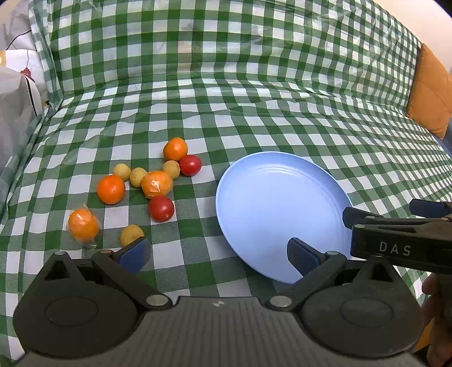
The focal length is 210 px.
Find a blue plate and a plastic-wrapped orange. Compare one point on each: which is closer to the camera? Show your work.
Blue plate: at (272, 198), depth ≈ 28.6 cm
Plastic-wrapped orange: at (157, 182), depth ≈ 25.4 cm
Comparison: 25.4 < 28.6
Closer to the camera: plastic-wrapped orange
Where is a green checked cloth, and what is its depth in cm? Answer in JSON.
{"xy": [310, 79], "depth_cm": 55.1}
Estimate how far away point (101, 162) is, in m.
0.29
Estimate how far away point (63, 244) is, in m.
0.20
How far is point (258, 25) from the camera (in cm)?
42.0
